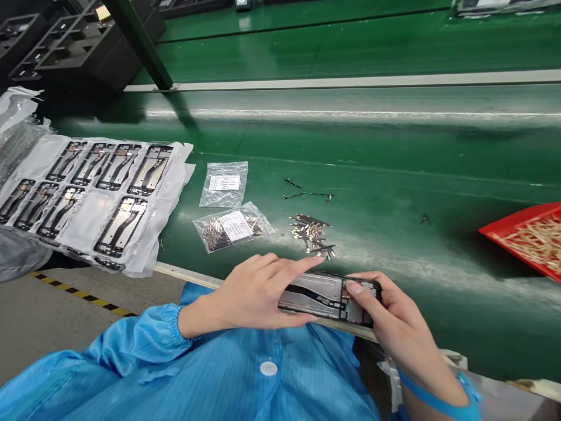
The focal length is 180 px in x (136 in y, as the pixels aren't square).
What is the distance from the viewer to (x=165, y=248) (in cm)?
35.9

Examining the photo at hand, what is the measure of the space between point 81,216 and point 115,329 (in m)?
0.325

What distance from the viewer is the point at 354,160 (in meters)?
0.463

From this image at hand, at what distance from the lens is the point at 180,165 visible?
0.377 meters

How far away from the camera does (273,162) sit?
17.22 inches

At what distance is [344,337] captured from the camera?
1.529 ft

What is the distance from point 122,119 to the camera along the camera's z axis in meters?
0.544

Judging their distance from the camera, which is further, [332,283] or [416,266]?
[416,266]

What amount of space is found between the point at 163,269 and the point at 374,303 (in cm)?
36.8

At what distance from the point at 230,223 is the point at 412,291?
0.338 m

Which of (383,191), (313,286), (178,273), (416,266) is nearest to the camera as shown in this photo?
(313,286)

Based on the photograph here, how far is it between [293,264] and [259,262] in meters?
0.054

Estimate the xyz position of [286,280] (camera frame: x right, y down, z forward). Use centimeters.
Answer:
(0.5, 11.3, 23.4)

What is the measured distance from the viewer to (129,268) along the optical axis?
300 millimetres

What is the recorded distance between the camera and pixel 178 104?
1.784 feet

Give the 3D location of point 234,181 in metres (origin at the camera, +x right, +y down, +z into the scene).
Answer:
(-0.103, -0.088, 0.405)

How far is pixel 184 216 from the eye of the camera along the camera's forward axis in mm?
379

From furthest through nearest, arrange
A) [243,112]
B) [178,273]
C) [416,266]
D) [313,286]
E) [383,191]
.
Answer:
[243,112] → [383,191] → [416,266] → [178,273] → [313,286]

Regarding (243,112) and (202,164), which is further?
(243,112)

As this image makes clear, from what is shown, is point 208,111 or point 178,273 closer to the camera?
point 178,273

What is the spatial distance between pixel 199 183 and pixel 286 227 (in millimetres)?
242

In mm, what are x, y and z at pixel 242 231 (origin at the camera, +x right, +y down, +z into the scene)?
(-77, 57, 367)

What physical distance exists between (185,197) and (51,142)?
1.536 feet
